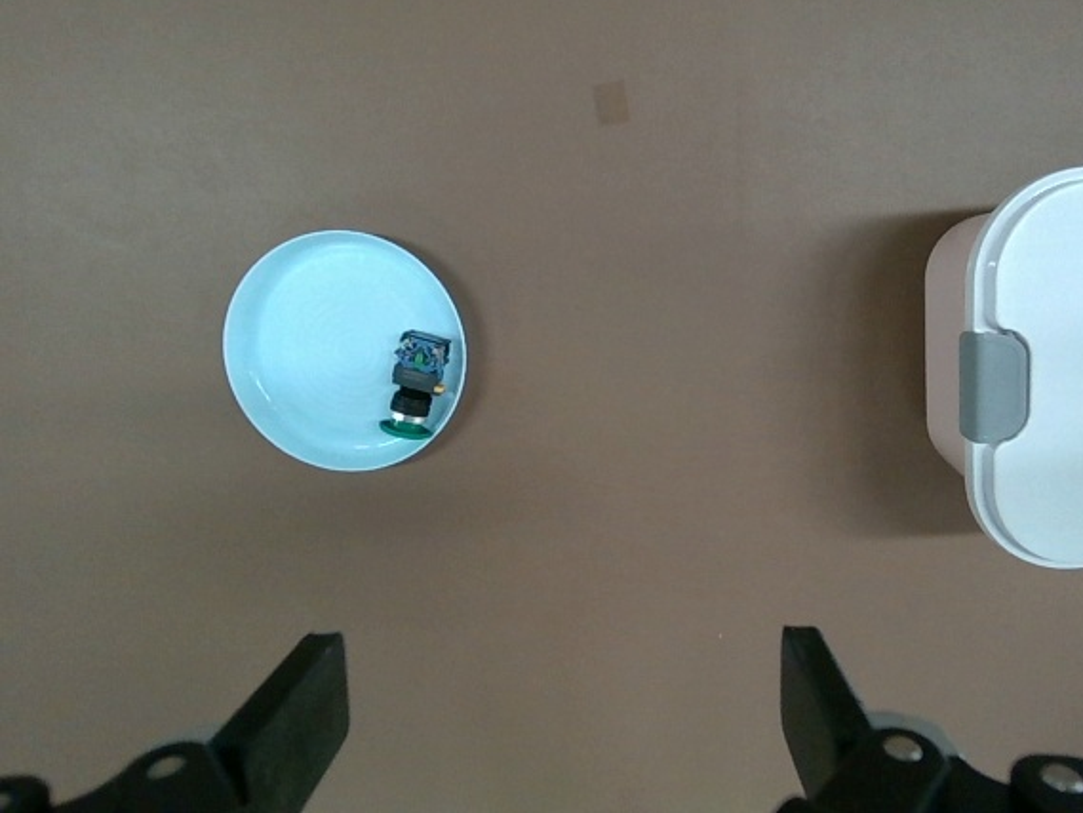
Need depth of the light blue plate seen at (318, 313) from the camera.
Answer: 0.570 metres.
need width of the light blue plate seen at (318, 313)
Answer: 0.184 metres.
